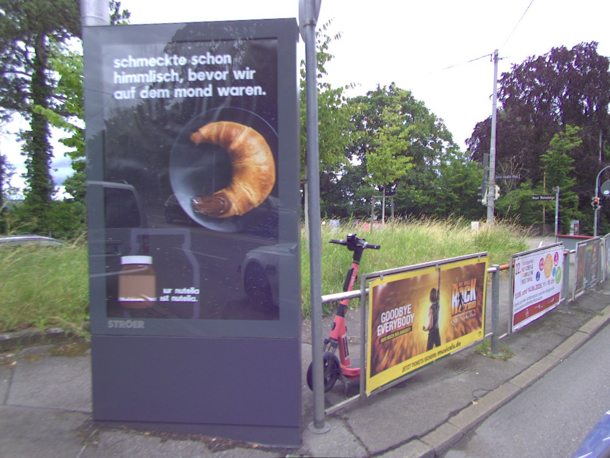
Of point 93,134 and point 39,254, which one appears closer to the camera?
point 93,134

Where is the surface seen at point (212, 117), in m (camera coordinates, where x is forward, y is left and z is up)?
(2.41, 0.58, 0.68)

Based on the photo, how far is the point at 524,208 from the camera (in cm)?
3042

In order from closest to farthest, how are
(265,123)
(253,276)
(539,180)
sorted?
(265,123), (253,276), (539,180)

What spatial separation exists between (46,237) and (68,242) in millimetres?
279

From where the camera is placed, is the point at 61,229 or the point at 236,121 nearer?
the point at 236,121

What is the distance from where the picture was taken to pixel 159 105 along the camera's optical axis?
7.99 ft

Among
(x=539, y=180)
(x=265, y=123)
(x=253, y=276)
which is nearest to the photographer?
(x=265, y=123)

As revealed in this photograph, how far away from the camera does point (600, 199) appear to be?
94.2 ft

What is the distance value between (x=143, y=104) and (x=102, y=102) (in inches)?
12.2

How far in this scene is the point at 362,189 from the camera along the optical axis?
1220 inches

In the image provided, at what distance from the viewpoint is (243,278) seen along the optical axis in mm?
5276

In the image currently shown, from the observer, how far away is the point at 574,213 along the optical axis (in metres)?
30.6

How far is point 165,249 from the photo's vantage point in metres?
2.51

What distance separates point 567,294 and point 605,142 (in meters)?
38.0

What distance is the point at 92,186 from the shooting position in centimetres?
252

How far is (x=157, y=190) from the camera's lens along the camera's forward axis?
249cm

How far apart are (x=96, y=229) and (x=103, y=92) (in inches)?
33.9

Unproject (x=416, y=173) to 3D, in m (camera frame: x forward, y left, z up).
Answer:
(30.26, -9.03, 4.30)

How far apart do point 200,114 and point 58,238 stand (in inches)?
157

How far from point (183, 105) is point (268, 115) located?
566mm

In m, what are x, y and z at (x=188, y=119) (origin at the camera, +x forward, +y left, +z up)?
(2.44, 0.74, 0.67)
